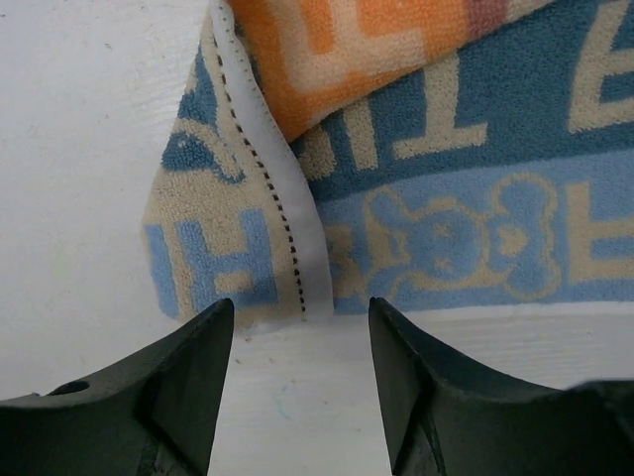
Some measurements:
Prompt: Looking at this photo, what's the depth of the spot at pixel x=414, y=362?
Response: Estimated at 0.087 m.

Prompt: whether the spot at pixel x=445, y=178 is farther from the viewer than the spot at pixel x=211, y=355
Write 1 for yes and 0 for no.
Response: 1

Prompt: Please determine how far apart the spot at pixel x=232, y=276 and the spot at pixel x=305, y=89 are.
Response: I get 0.080 m.

Prompt: How far back from the lens is the spot at pixel x=324, y=255?
Response: About 0.153 m from the camera.

Prompt: Measure the spot at pixel x=414, y=362 to the spot at pixel x=445, y=178, straight line.
Response: Estimated: 0.086 m.

